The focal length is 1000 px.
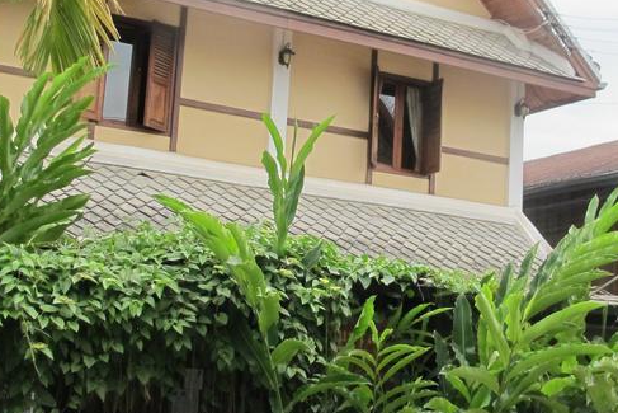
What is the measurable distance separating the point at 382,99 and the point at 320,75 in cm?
98

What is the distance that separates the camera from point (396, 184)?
38.7 ft

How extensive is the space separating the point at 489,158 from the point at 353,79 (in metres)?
2.11

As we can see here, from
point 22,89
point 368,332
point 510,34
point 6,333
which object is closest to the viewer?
point 6,333

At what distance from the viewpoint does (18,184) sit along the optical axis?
19.4ft

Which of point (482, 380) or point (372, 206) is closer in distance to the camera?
point (482, 380)

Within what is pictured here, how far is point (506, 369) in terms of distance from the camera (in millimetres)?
5560

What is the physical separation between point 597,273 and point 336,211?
5364 mm

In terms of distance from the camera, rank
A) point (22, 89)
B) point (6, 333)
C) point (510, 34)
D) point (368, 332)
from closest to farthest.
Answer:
point (6, 333) → point (368, 332) → point (22, 89) → point (510, 34)

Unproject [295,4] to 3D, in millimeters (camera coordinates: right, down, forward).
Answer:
(-149, -2190, 10836)

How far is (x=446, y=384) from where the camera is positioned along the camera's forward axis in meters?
6.21

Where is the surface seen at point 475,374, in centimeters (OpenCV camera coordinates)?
(91, 91, 545)

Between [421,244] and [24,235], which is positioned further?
[421,244]

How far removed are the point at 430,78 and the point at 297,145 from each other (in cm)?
203

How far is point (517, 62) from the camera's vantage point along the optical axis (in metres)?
12.1

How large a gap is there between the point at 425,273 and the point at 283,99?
16.3 ft

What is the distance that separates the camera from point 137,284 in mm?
5543

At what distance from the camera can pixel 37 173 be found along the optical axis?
596cm

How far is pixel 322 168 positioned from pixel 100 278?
613 cm

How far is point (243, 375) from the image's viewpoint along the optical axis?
237 inches

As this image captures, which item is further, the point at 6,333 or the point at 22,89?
the point at 22,89

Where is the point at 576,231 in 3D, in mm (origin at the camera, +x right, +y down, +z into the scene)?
(1669, 158, 6187)

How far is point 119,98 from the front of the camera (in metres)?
10.5
